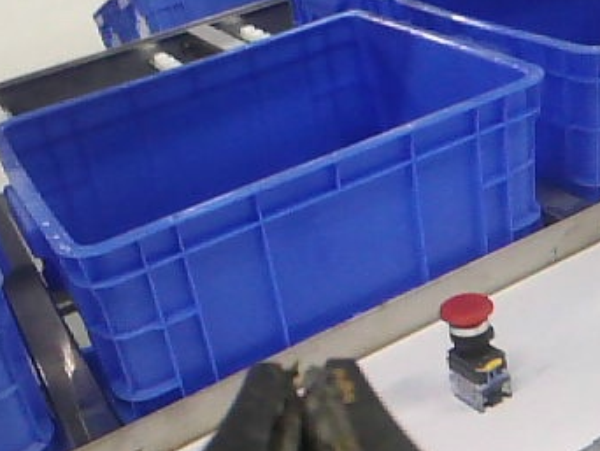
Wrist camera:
Query: Please report the distance between the lens and point (325, 408).
A) 10.8 centimetres
B) 15.2 centimetres
C) 21.4 centimetres
Result: A
Query: If you stretched a string from point (293, 127) straight to point (325, 408), how long would it be?
A) 42.9 centimetres
B) 88.0 centimetres
Result: B
Query: What's the distance to point (581, 50) from the camera position?
A) 75.7 centimetres
B) 178.6 centimetres
C) 116.2 centimetres
Result: A
Query: Tell me how far into the scene point (504, 297) sits, measured from the camera.
A) 132.0 centimetres
B) 230.1 centimetres
C) 75.7 centimetres
D) 401.1 centimetres
Result: C
Query: In terms of depth, which comes first from the camera: point (293, 127) or point (492, 271)?
A) point (293, 127)
B) point (492, 271)
Result: B
Query: How far is point (92, 232) from where the picture was taken?
A) 90.0 centimetres
B) 40.2 centimetres
C) 60.1 centimetres
D) 134.8 centimetres
Result: A
